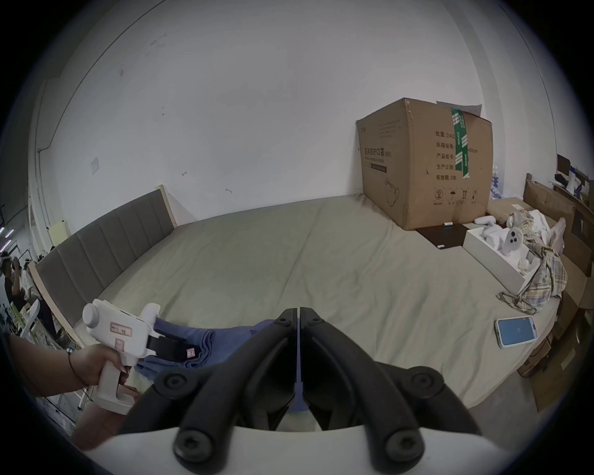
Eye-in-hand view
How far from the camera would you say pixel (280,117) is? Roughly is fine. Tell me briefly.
I'd say 0.94 m.

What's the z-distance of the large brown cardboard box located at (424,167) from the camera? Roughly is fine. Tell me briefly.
About 0.49 m.

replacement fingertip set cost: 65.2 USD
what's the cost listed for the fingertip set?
65.2 USD

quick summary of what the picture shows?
A fisheye view past a black gripper of a bed with a beige sheet, with folded blue fabric and a hand holding a white device at the lower left, and a big cardboard box and other clutter on the right.

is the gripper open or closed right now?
It's closed, with the fingertips together.

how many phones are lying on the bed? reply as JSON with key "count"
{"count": 1}

